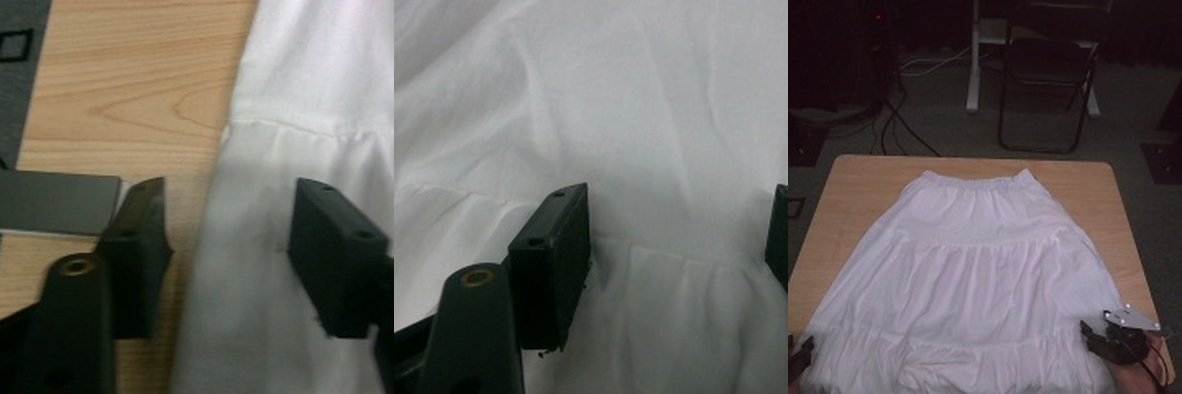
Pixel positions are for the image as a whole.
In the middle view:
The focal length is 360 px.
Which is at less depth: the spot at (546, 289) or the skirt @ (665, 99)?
The spot at (546, 289), I think.

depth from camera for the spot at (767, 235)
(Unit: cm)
Its depth is about 9.8 cm.

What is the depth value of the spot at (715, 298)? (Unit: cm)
Somewhere near 9.0 cm.

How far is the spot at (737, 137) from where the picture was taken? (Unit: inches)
Roughly 4.9 in.

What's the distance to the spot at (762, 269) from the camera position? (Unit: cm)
It's about 9.2 cm away.

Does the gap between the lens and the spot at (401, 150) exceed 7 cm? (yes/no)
Yes.

